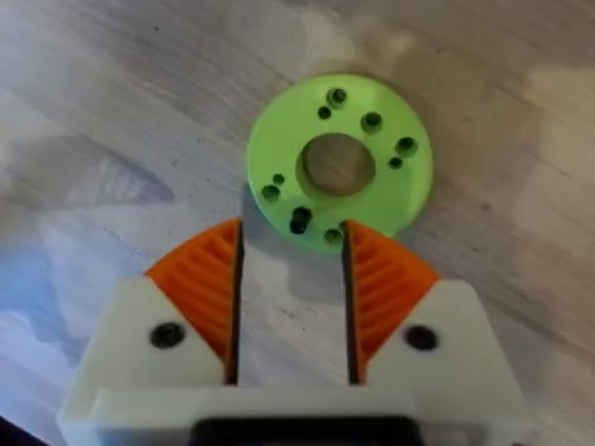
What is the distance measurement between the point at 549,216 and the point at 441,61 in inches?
3.62

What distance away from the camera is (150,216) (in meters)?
0.266

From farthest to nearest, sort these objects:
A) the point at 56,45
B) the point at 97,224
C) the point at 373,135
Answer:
the point at 97,224
the point at 56,45
the point at 373,135

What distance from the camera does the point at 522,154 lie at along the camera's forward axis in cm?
21.5

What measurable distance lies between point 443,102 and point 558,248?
0.094 meters

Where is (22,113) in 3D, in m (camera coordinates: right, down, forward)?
(-0.158, -0.063, 0.256)

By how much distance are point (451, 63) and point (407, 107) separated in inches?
1.22

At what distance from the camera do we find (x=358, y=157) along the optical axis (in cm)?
22.5

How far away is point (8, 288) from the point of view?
12.22 inches

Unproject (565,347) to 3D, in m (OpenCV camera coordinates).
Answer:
(0.144, 0.067, 0.248)

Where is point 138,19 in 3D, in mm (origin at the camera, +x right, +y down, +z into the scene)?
(-80, -102, 224)

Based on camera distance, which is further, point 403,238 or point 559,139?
point 403,238

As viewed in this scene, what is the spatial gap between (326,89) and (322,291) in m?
0.117

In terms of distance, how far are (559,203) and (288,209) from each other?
13.0 cm

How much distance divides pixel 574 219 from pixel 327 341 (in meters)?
0.147

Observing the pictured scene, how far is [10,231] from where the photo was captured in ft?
0.953

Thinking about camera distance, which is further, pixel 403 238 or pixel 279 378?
pixel 279 378

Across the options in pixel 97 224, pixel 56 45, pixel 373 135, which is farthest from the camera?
pixel 97 224

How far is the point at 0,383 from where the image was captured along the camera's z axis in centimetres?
35.1

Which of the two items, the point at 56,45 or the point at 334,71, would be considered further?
the point at 56,45

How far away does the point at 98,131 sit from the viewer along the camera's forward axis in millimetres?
251

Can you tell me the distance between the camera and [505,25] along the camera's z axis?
0.196m

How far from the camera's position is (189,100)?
23.5 centimetres
